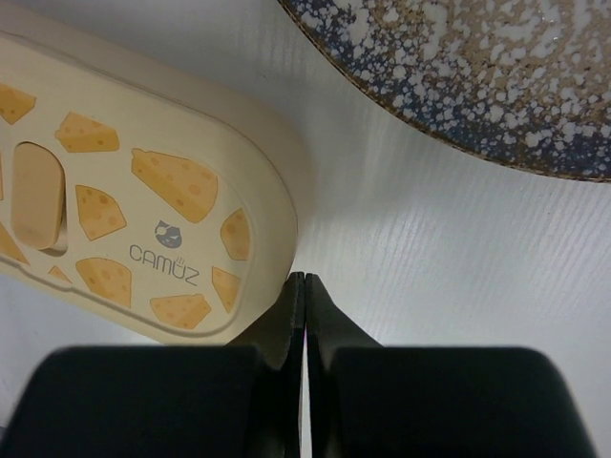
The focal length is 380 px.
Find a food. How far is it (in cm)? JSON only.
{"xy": [179, 180], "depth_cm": 11.8}
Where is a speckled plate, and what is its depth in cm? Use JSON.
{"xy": [506, 80], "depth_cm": 11.9}
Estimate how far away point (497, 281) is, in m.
0.166
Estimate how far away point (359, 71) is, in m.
0.119
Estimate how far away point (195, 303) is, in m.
0.142
